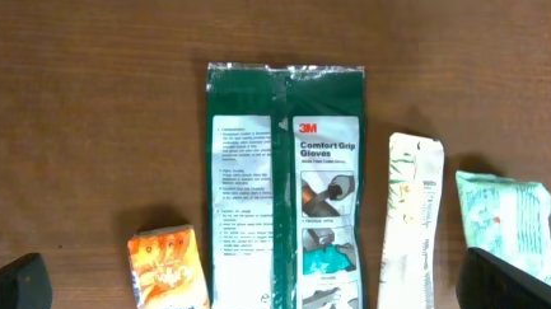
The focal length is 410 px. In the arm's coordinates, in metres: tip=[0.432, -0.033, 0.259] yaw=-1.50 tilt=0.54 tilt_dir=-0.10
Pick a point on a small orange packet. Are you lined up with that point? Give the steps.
Small orange packet: at (169, 285)
Where the gripper would land: (224, 191)
Error right in the picture ≈ -0.042 m
Error up in the picture ≈ -0.073 m
Picture right, in the arm's axes = (cos(yaw), sin(yaw)) = (cos(-1.50), sin(-1.50)) = (0.071, -0.997)
Picture up, in the arm's axes = (-sin(yaw), cos(yaw)) = (0.997, 0.071)
Move = error right × picture right + error up × picture up = -0.042 × (0.071, -0.997) + (-0.073) × (0.997, 0.071) = (-0.076, 0.037) m
Goal = tip + move = (0.432, -0.033) + (-0.076, 0.037) = (0.356, 0.004) m
Length of the move = √((-0.076)² + 0.037²) = 0.085 m
Lined up (within 0.02 m)? 0.085 ≥ 0.02, so no
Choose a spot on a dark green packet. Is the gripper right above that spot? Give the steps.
Dark green packet: at (285, 112)
Where the gripper would land: (224, 191)
Error right in the picture ≈ 0.052 m
Error up in the picture ≈ 0.068 m
Picture right, in the arm's axes = (cos(yaw), sin(yaw)) = (cos(-1.50), sin(-1.50)) = (0.071, -0.997)
Picture up, in the arm's axes = (-sin(yaw), cos(yaw)) = (0.997, 0.071)
Move = error right × picture right + error up × picture up = 0.052 × (0.071, -0.997) + 0.068 × (0.997, 0.071) = (0.071, -0.047) m
Goal = tip + move = (0.432, -0.033) + (0.071, -0.047) = (0.503, -0.080) m
Length of the move = √(0.071² + (-0.047)²) = 0.085 m
Lined up (within 0.02 m)? 0.085 ≥ 0.02, so no
